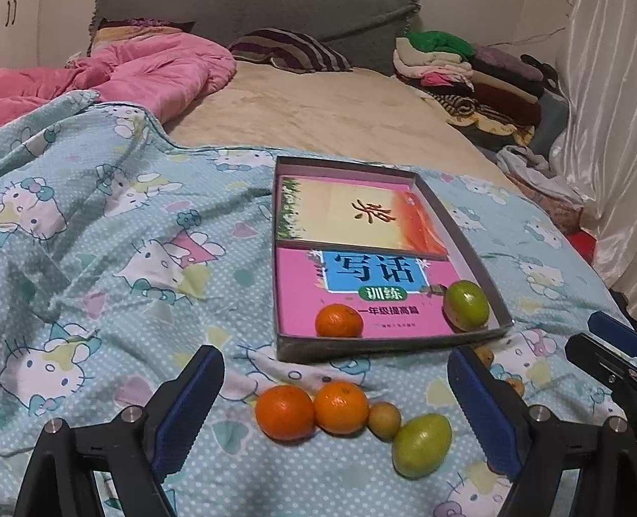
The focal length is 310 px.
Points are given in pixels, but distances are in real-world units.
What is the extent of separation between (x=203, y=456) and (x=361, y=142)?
62.0 centimetres

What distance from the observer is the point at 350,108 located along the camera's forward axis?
83.3cm

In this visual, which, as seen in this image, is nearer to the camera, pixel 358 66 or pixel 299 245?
pixel 299 245

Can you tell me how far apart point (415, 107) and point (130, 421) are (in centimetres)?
121.4

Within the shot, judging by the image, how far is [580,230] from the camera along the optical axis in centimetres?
116.0

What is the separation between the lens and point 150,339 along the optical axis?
198mm

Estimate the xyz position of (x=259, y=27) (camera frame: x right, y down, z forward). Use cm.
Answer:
(-38.7, -140.9, 148.8)

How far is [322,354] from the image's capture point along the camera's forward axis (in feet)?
0.77

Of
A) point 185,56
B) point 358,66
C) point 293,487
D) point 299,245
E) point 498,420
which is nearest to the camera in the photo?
point 498,420

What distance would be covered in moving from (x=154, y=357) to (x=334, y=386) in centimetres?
12.9

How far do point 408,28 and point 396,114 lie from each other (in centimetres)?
129.8

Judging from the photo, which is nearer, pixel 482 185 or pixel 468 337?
pixel 468 337

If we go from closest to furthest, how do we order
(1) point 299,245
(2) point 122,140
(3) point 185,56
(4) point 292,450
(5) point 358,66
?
1. (4) point 292,450
2. (1) point 299,245
3. (2) point 122,140
4. (3) point 185,56
5. (5) point 358,66

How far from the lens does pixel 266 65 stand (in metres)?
1.29

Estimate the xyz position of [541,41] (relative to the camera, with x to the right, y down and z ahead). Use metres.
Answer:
(1.468, -1.490, 1.296)

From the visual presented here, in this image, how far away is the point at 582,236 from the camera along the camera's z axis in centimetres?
112.9

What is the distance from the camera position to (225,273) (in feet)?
0.93

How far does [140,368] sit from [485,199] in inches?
23.14

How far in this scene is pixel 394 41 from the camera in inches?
63.30

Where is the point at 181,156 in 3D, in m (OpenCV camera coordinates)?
(-0.223, -0.164, 0.450)

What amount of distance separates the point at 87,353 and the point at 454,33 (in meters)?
2.47

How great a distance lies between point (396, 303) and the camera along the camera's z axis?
0.30 m

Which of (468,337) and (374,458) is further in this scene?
(468,337)
